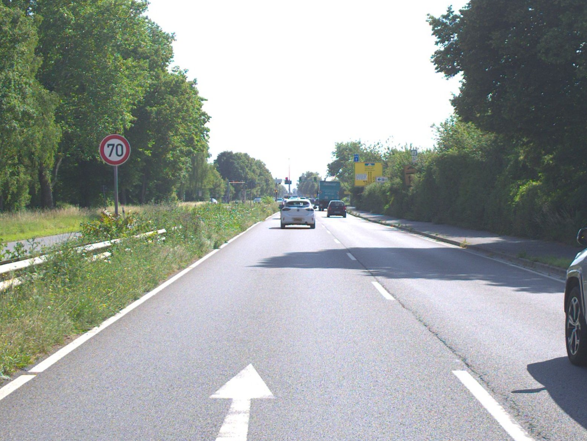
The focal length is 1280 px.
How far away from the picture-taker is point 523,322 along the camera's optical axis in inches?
629

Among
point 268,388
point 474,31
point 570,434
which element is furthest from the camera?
point 474,31

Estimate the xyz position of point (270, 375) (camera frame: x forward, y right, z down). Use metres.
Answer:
(11.15, -0.20, 1.34)

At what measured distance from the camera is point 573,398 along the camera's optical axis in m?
9.97

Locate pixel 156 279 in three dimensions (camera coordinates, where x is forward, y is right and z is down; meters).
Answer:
(20.48, -2.18, 0.94)

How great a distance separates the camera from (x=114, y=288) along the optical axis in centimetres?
1680

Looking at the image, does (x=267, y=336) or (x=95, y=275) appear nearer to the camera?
(x=267, y=336)

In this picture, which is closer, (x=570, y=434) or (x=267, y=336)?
(x=570, y=434)

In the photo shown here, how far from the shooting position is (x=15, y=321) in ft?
39.8

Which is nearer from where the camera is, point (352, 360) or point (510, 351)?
point (352, 360)

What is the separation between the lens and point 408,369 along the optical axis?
11533mm

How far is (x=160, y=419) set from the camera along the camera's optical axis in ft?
29.9

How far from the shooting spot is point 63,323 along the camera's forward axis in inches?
507

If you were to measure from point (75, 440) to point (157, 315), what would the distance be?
27.9ft

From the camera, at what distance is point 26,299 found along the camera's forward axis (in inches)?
570

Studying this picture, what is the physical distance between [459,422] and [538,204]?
3714 centimetres

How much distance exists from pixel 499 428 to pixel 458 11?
107ft

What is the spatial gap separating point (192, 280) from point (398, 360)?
471 inches

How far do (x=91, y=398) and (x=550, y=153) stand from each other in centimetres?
3571

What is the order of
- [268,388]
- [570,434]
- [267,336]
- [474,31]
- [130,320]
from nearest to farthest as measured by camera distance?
[570,434]
[268,388]
[267,336]
[130,320]
[474,31]

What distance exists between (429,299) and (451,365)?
25.9 feet

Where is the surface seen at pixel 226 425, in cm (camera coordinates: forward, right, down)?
(883, -46, 139)

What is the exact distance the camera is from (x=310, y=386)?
10.6 m
